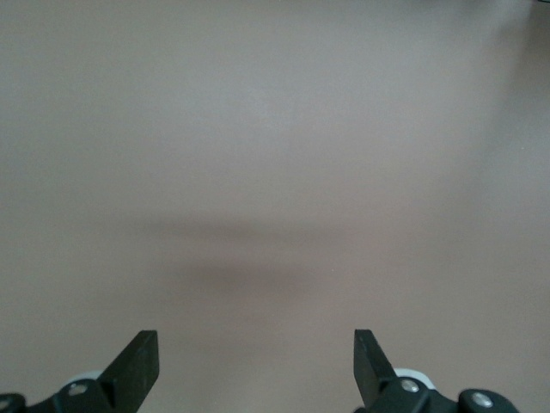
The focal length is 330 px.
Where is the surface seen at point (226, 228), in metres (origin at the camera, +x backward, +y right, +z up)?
(-0.557, -0.086, -0.030)

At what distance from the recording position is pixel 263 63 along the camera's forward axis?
52.1 centimetres

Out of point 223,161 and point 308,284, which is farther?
point 308,284

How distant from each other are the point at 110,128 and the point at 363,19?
0.434 meters

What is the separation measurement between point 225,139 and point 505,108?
47.9 cm

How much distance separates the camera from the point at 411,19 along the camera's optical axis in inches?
20.81

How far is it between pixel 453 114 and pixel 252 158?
34.7 centimetres

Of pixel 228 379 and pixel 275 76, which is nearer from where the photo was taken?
pixel 275 76

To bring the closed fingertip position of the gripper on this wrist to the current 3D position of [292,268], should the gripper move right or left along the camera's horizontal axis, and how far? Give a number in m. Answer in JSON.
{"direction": "right", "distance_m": 0.036}

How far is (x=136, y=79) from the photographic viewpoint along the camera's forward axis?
509 mm

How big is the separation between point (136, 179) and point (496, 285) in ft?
2.194

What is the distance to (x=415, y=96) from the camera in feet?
1.801

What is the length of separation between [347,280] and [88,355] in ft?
1.539

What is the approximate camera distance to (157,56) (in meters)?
0.506

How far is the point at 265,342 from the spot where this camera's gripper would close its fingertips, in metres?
0.466

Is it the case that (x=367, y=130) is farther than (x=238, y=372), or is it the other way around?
(x=238, y=372)

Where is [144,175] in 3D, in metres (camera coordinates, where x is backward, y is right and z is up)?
(-0.532, -0.213, 0.056)

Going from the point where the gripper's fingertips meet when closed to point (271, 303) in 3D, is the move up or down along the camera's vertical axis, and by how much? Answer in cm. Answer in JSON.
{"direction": "down", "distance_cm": 10.1}

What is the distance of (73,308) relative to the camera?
557mm

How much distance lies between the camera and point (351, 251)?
58.3 centimetres

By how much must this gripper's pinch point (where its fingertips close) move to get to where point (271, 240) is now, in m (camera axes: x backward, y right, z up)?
(-0.403, 0.001, 0.011)

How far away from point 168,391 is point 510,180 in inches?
28.33

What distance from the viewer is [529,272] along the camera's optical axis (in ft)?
2.030

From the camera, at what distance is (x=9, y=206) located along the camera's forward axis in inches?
20.56

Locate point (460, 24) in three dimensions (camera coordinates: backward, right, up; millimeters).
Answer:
(-536, 297, 302)
